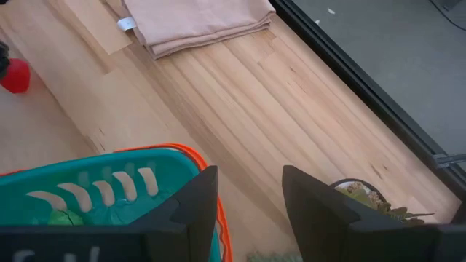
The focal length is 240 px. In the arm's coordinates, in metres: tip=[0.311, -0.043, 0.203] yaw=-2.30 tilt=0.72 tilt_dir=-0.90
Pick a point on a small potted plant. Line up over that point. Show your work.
Small potted plant: pixel (364, 196)
Spot straight below the gripper: (215, 201)
Offset right in the picture ≈ 0.169 m
Offset up in the picture ≈ 0.003 m
Picture right, in the arm's axes = (cos(yaw), sin(yaw)) = (cos(-2.30), sin(-2.30)) = (-0.666, -0.746)
Picture up, in the arm's axes = (-sin(yaw), cos(yaw)) = (0.746, -0.666)
Move = offset right × picture right + offset up × picture up = 0.169 × (-0.666, -0.746) + 0.003 × (0.746, -0.666) = (-0.110, -0.128) m
New position = tip + move = (0.311, -0.043) + (-0.110, -0.128) = (0.201, -0.171) m
Length of the move = √((-0.110)² + (-0.128)²) = 0.169 m
Lined up before the move (within 0.02 m)? 0.169 ≥ 0.02, so no
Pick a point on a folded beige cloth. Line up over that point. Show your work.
Folded beige cloth: pixel (196, 21)
Spot straight below the gripper: (215, 201)
Offset right in the picture ≈ -0.039 m
Offset up in the picture ≈ 0.284 m
Picture right, in the arm's axes = (cos(yaw), sin(yaw)) = (cos(-2.30), sin(-2.30)) = (-0.666, -0.746)
Picture up, in the arm's axes = (-sin(yaw), cos(yaw)) = (0.746, -0.666)
Move = offset right × picture right + offset up × picture up = -0.039 × (-0.666, -0.746) + 0.284 × (0.746, -0.666) = (0.238, -0.160) m
New position = tip + move = (0.311, -0.043) + (0.238, -0.160) = (0.549, -0.203) m
Length of the move = √(0.238² + (-0.160)²) = 0.287 m
Lined up before the move (within 0.02 m)? 0.287 ≥ 0.02, so no
